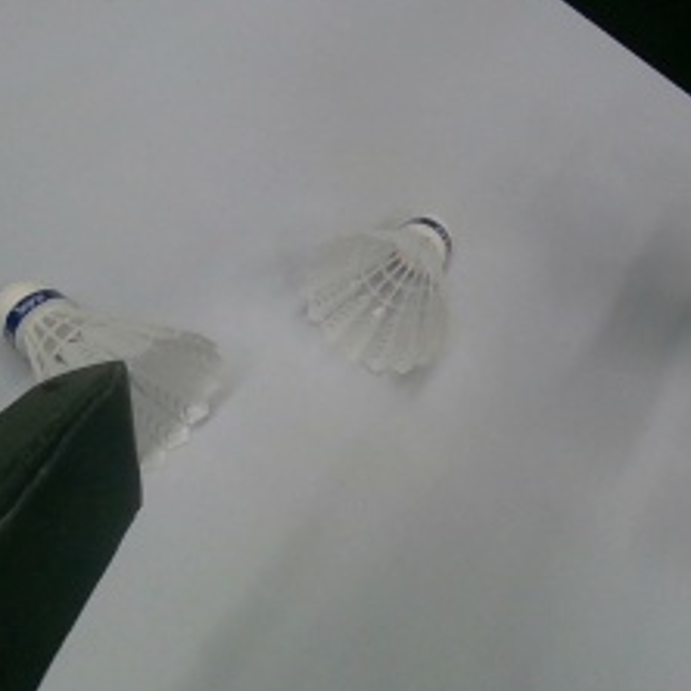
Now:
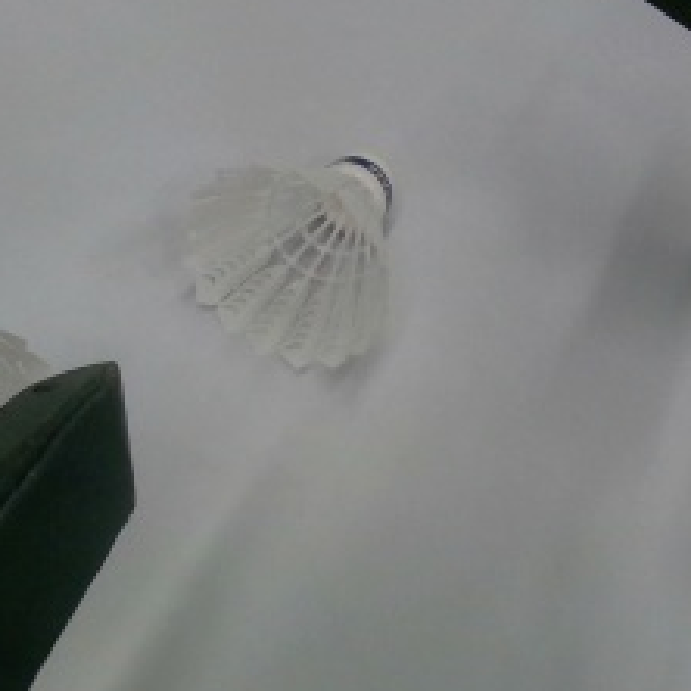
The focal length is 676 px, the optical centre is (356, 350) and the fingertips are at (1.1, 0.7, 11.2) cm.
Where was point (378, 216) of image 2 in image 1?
[439, 262]
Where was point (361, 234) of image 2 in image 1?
[426, 275]
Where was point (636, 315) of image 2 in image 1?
[632, 347]
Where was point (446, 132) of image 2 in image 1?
[495, 195]
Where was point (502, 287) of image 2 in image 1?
[530, 320]
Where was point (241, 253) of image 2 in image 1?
[340, 285]
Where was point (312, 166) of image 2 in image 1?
[394, 225]
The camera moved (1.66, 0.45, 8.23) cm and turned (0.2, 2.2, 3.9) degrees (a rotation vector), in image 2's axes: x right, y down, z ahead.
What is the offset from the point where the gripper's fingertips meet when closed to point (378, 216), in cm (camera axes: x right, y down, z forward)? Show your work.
Same point in image 1: (439, 262)
Lens distortion: small
With the camera's turn undone = (439, 262) rotated by (-0.2, -2.2, -3.9) degrees = (407, 260)
Parallax in y = 260 − 216 = 44 px
Pixels from centre = 260 − 350 = -90 px
Depth = (focal length × move down − pixels from centre × move ahead) ÷ parallax = (676 × 0.45 − (-90) × 8.23) ÷ 44 = (304.2 − (-740.7)) ÷ 44 = 1044.9 ÷ 44 = 23.7 cm
Right of the camera = (x − centre x) × depth ÷ focal length = (378 − 356) × 23.7 ÷ 676 = 0.8 cm
Down from the camera = (y − centre y) × depth ÷ focal length = (216 − 350) × 23.7 ÷ 676 = -4.7 cm
Offset = (right, down, depth) − fingertips = (0.8, -4.7, 23.7) − (1.1, 0.7, 11.2) = (-0.3, -5.4, 12.5) cm
Would the fingertips close on that exact spot? no
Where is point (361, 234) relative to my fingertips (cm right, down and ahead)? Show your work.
Same point in image 1: (426, 275)
Lens distortion: small
With the camera's turn undone = (426, 275) rotated by (-0.2, -2.2, -3.9) degrees = (395, 274)
Parallax in y = 274 − 234 = 40 px
Pixels from centre = 274 − 350 = -76 px
Depth = (focal length × move down − pixels from centre × move ahead) ÷ parallax = (676 × 0.45 − (-76) × 8.23) ÷ 40 = (304.2 − (-625.48)) ÷ 40 = 929.68 ÷ 40 = 23.2 cm
Right of the camera = (x − centre x) × depth ÷ focal length = (361 − 356) × 23.2 ÷ 676 = 0.2 cm
Down from the camera = (y − centre y) × depth ÷ focal length = (234 − 350) × 23.2 ÷ 676 = -4.0 cm
Offset = (right, down, depth) − fingertips = (0.2, -4.0, 23.2) − (1.1, 0.7, 11.2) = (-0.9, -4.7, 12.0) cm
Would the fingertips close on that exact spot? no
